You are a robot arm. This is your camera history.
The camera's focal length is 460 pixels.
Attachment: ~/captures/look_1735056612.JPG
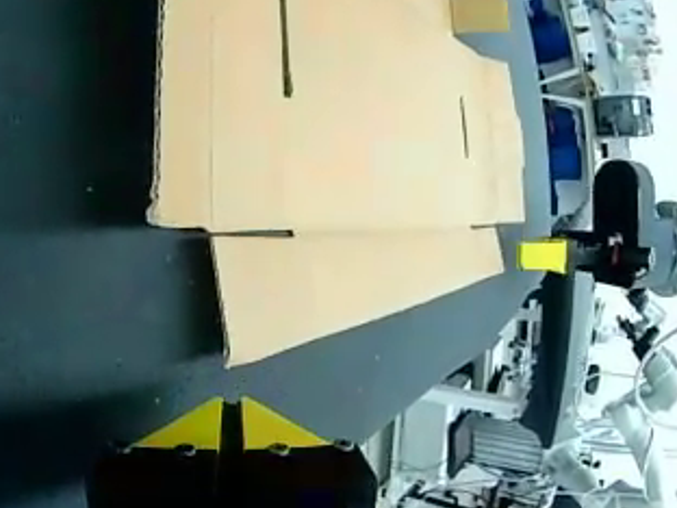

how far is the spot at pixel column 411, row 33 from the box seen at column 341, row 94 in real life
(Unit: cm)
9.5cm
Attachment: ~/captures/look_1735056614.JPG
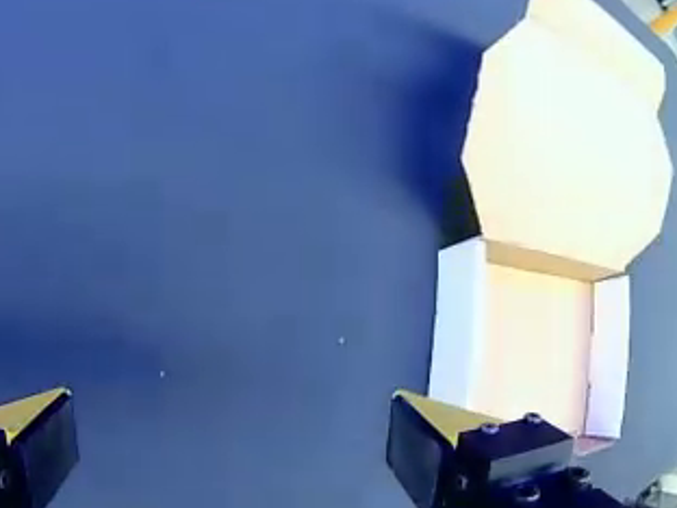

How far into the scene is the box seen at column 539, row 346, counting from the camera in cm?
33.3cm
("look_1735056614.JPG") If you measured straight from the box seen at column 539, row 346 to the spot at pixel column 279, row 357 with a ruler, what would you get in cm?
21.1cm
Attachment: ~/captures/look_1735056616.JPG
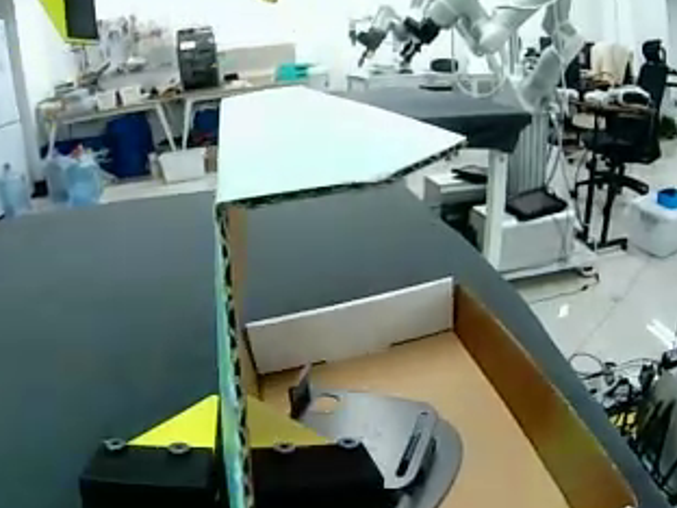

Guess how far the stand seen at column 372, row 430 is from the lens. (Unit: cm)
19.7cm
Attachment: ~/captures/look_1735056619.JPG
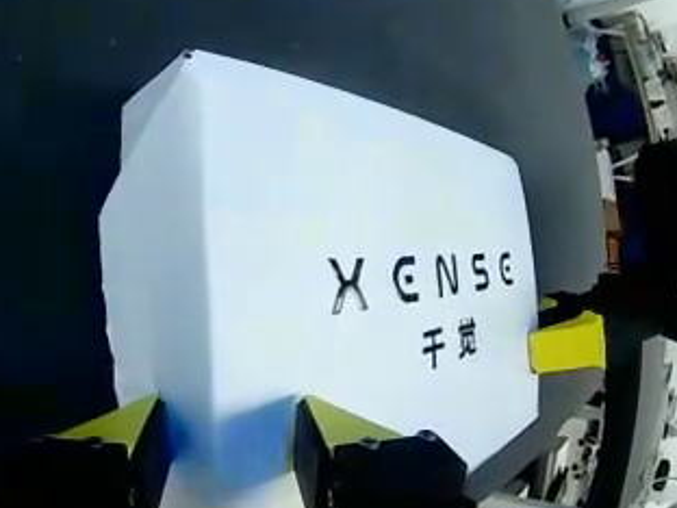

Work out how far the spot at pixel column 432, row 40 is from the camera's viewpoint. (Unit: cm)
26.8cm
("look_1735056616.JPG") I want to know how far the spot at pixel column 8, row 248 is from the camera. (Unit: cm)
51.3cm
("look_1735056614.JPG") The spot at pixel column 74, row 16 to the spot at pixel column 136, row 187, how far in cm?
12.0cm
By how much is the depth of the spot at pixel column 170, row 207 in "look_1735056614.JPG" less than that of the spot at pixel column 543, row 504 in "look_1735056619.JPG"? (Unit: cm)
98.0cm
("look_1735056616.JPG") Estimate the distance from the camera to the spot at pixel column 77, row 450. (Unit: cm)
21.3cm
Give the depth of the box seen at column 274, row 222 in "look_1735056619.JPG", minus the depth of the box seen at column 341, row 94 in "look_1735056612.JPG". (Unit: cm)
-6.3cm
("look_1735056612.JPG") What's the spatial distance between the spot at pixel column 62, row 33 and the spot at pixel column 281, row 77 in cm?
7.8cm
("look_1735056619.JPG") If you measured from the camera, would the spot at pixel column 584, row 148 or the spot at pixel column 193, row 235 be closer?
The spot at pixel column 193, row 235
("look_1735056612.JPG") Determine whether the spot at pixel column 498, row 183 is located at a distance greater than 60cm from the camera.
No
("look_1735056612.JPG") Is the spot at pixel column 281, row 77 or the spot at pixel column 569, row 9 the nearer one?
The spot at pixel column 281, row 77
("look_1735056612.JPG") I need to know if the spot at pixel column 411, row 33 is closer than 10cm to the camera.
No
